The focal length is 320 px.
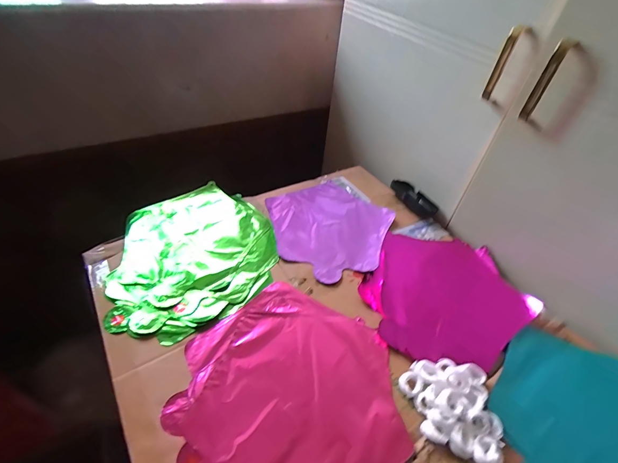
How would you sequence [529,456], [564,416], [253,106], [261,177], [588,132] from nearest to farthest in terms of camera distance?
[529,456]
[564,416]
[588,132]
[253,106]
[261,177]

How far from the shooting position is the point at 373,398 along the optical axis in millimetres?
377

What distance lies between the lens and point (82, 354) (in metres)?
1.083

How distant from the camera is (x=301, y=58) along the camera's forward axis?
107.9 centimetres

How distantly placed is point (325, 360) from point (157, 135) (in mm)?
784

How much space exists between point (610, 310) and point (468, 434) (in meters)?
0.396

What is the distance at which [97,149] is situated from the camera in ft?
2.683

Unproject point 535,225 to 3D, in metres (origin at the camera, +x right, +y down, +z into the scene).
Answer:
(0.428, -0.011, 0.615)

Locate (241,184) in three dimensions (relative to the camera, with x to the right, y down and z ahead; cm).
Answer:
(-26.0, -18.1, 124.0)

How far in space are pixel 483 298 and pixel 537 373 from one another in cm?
11.6

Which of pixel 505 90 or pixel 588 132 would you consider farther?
pixel 588 132

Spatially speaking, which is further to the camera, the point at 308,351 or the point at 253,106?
the point at 253,106

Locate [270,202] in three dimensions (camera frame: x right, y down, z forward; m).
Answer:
(-0.076, -0.057, 0.632)

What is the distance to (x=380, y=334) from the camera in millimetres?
441

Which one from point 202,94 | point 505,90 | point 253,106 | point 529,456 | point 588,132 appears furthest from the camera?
point 253,106

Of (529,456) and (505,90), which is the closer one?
(529,456)

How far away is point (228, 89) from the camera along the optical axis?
100.3 cm

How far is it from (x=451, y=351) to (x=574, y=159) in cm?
43.0

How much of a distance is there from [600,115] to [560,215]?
17.8cm

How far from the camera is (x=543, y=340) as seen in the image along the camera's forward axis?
0.460 meters

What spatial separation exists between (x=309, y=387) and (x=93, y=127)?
70.3 centimetres

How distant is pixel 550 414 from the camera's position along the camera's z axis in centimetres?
39.3

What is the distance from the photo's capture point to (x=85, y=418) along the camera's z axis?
795mm
